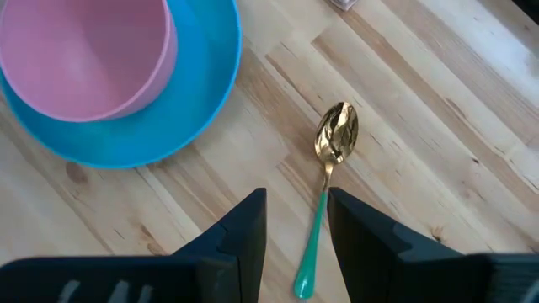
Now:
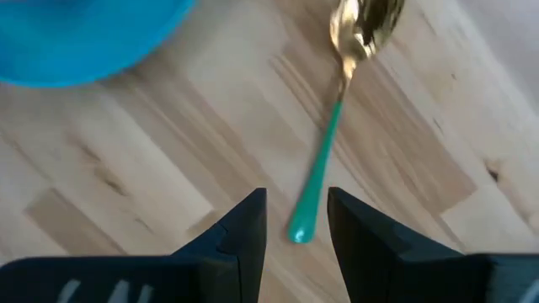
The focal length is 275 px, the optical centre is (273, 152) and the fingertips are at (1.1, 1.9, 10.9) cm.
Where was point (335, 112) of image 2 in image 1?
[322, 198]
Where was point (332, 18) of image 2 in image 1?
[316, 139]
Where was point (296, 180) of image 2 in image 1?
[297, 249]
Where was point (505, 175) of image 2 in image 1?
[444, 239]
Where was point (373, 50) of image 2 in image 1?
[343, 156]
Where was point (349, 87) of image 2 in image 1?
[330, 181]
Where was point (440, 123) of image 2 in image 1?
[394, 203]
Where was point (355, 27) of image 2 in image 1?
[331, 144]
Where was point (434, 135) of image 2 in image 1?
[392, 212]
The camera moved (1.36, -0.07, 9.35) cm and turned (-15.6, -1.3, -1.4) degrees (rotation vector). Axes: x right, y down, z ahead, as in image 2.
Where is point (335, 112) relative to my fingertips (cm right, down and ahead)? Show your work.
Match in image 1: (322, 198)
Lens distortion: small
Corrected for the turn = (322, 198) rotated by (15.6, 1.3, 1.4) degrees = (328, 124)
Disparity in y = 124 - 112 = 12 px
Pixels from centre = 124 - 152 = -28 px
Depth = (focal length * move down - pixels from centre * move ahead) / disparity = (275 * (-0.07) - (-28) * 9.35) / 12 = (-19.25 - (-261.8)) / 12 = 242.55 / 12 = 20.2 cm
Right of the camera = (x - centre x) * depth / focal length = (335 - 273) * 20.2 / 275 = 4.6 cm
Down from the camera = (y - centre y) * depth / focal length = (112 - 152) * 20.2 / 275 = -2.9 cm
From the fingertips = (right, down, depth) - fingertips = (4.6, -2.9, 20.2) - (1.1, 1.9, 10.9) = (3.5, -4.8, 9.3) cm
Between the fingers? no
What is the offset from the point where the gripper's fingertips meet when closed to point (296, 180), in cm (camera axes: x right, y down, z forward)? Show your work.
Match in image 1: (297, 249)
Lens distortion: small, but there's too little parallax to triangulate reliably
Depth ≈ 21.2 cm
Right of the camera = (x - centre x) * depth / focal length = (296 - 273) * 21.2 / 275 = 1.8 cm
Down from the camera = (y - centre y) * depth / focal length = (180 - 152) * 21.2 / 275 = 2.2 cm
From the fingertips = (right, down, depth) - fingertips = (1.8, 2.2, 21.2) - (1.1, 1.9, 10.9) = (0.7, 0.3, 10.3) cm
Between the fingers? no
